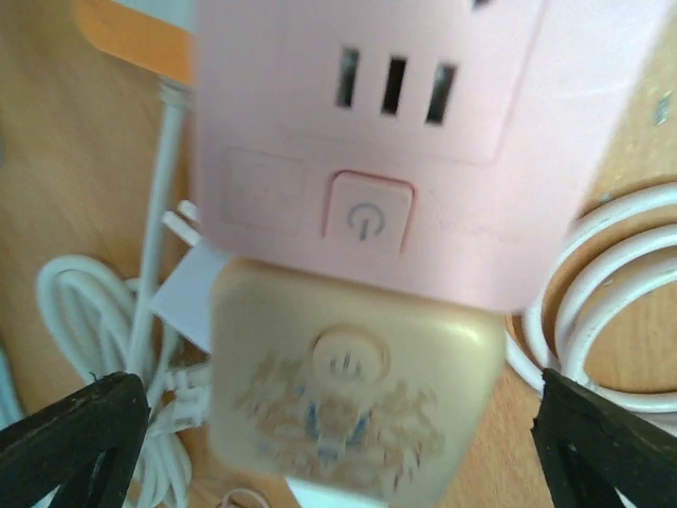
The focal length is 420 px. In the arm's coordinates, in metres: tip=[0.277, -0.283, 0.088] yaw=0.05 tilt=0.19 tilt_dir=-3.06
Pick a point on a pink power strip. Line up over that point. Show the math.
Pink power strip: at (400, 145)
Spot straight below the gripper: (338, 397)
Gap right in the picture ≈ 0.010 m
Gap up in the picture ≈ 0.060 m
Picture right, in the arm's axes = (cos(yaw), sin(yaw)) = (cos(0.05), sin(0.05)) = (0.999, 0.050)
Picture up, in the arm's axes = (-sin(yaw), cos(yaw)) = (-0.050, 0.999)
Move = gap right * picture right + gap up * picture up = 0.010 * (0.999, 0.050) + 0.060 * (-0.050, 0.999) = (0.007, 0.060) m
Goal = tip + move = (0.277, -0.283) + (0.007, 0.060) = (0.284, -0.223) m
Length of the move = sqrt(0.007^2 + 0.060^2) = 0.060 m
Lined up before moving (within 0.02 m)? 0.060 >= 0.02, so no
